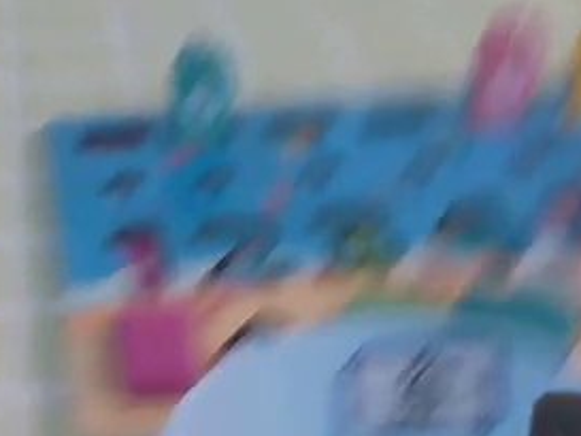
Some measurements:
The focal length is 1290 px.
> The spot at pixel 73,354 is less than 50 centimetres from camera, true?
Yes.
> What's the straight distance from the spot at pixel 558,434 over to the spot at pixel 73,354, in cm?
~28.0 centimetres.
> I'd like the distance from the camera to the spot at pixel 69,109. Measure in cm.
~51.0 centimetres.
